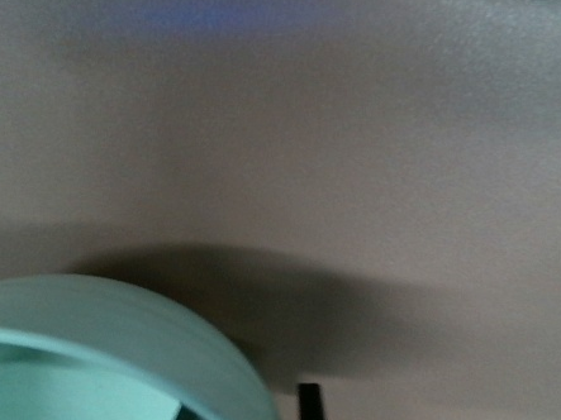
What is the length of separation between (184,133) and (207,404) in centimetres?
7.4

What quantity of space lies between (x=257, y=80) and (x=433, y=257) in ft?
0.240

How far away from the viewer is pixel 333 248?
14.9 centimetres

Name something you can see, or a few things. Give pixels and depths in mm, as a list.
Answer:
- green bowl (70, 405): 159 mm

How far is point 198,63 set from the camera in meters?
0.129

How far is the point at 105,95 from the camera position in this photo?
0.136 meters

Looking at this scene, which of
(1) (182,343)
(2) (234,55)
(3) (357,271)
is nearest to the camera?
(1) (182,343)

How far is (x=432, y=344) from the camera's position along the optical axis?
0.528 feet

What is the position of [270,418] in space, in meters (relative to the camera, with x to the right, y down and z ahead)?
(-0.002, 0.049, 0.113)

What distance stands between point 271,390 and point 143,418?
1.78 inches

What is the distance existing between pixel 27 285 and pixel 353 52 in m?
0.095

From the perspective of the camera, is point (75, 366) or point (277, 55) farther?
point (75, 366)

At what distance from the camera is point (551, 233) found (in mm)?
139

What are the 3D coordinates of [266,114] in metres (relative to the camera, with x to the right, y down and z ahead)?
(-0.004, -0.026, 0.133)

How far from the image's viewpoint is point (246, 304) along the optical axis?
16.1 centimetres

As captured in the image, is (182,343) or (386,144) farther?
(386,144)

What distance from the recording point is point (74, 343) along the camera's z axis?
0.303 ft

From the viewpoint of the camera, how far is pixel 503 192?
0.136 metres
